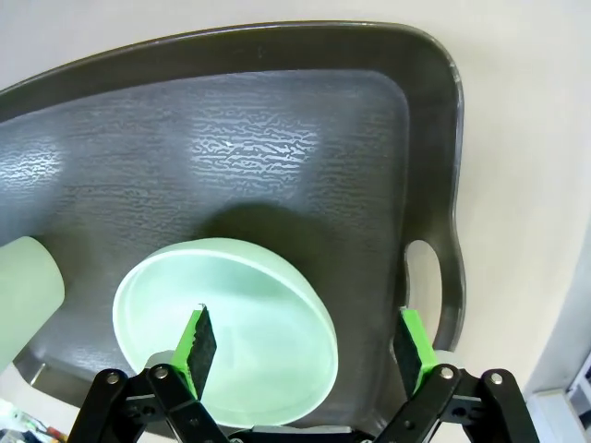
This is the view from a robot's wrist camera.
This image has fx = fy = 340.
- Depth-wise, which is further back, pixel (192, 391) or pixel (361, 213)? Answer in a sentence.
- Pixel (361, 213) is farther.
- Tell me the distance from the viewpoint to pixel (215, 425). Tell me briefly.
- 7.5 cm, roughly.
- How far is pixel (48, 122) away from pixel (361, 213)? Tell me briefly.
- Around 20.4 cm, point to point.
